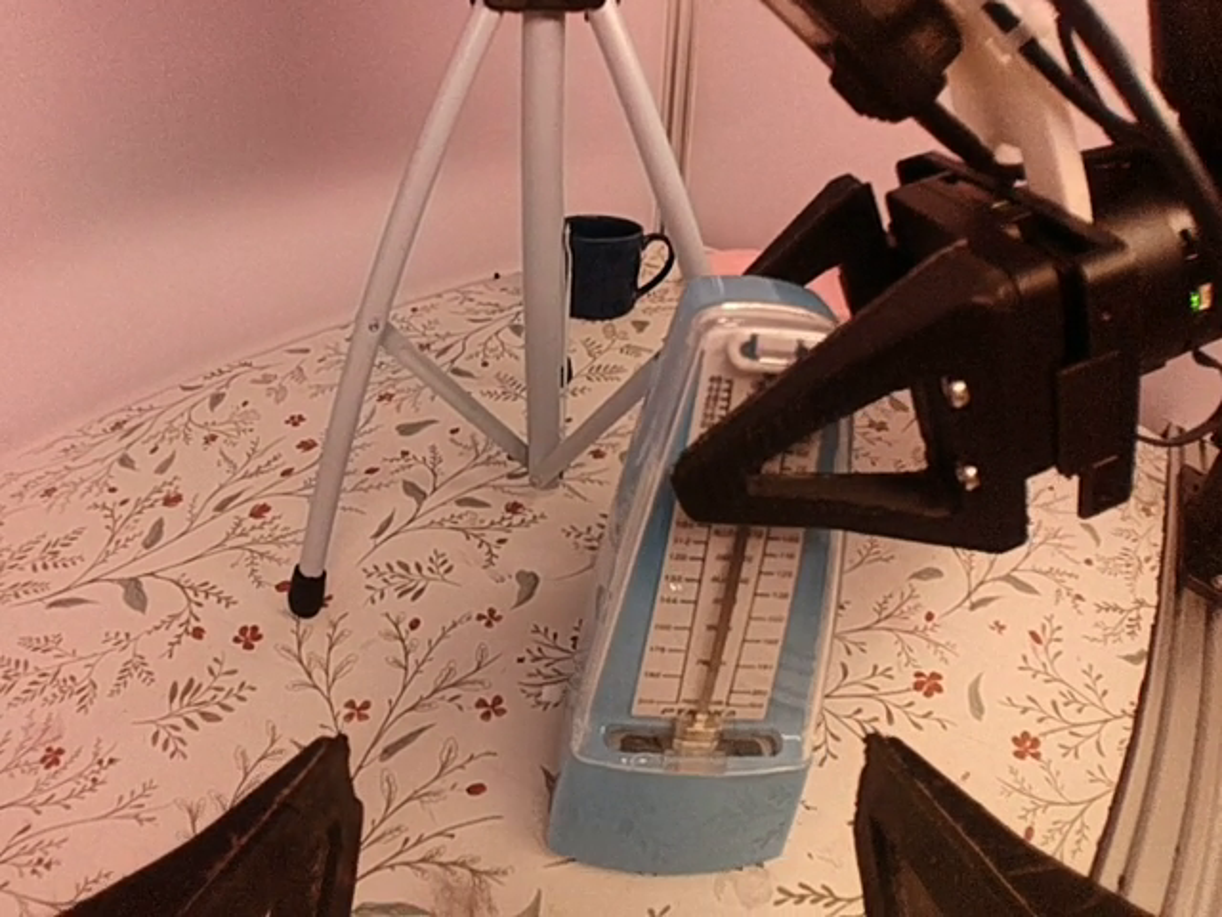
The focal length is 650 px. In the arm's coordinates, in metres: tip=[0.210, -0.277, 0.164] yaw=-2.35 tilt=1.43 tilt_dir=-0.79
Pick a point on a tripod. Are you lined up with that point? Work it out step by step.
Tripod: at (545, 449)
Going straight down, the gripper lands: below the picture
Error right in the picture ≈ -0.027 m
Error up in the picture ≈ 0.250 m
Picture right, in the arm's axes = (cos(yaw), sin(yaw)) = (cos(-2.35), sin(-2.35)) = (-0.703, -0.711)
Picture up, in the arm's axes = (-sin(yaw), cos(yaw)) = (0.711, -0.703)
Move = error right * picture right + error up * picture up = -0.027 * (-0.703, -0.711) + 0.250 * (0.711, -0.703) = (0.197, -0.157) m
New position = tip + move = (0.210, -0.277) + (0.197, -0.157) = (0.407, -0.434) m
Distance to move = sqrt(0.197^2 + (-0.157)^2) = 0.252 m
Lined up (within 0.02 m)? 0.252 >= 0.02, so no
